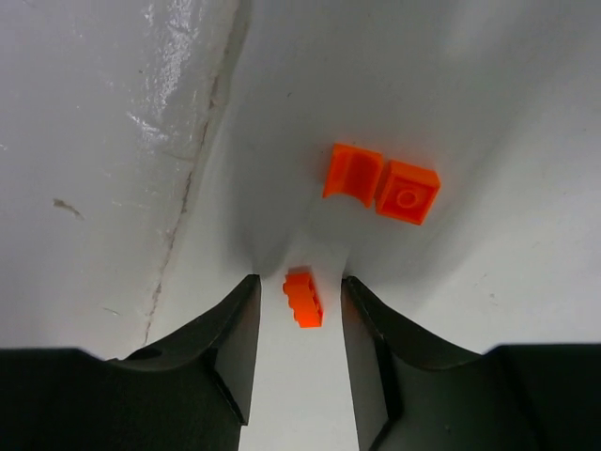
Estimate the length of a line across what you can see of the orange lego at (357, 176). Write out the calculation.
Actual size ≈ 1.5 cm
Endpoints: (329, 170), (377, 181)
Size in pixels = √((377 - 329)² + (181 - 170)²) = 49 px
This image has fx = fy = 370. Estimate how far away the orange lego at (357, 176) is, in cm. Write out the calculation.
Distance from the camera = focal length · actual size / size in pixels = 370 · 1.5 / 49 = 11.3 cm
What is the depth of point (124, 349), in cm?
18.6
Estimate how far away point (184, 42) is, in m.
0.10
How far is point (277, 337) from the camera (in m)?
0.17
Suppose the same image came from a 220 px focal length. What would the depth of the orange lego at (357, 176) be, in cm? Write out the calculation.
Distance from the camera = focal length · actual size / size in pixels = 220 · 1.5 / 49 = 6.7 cm
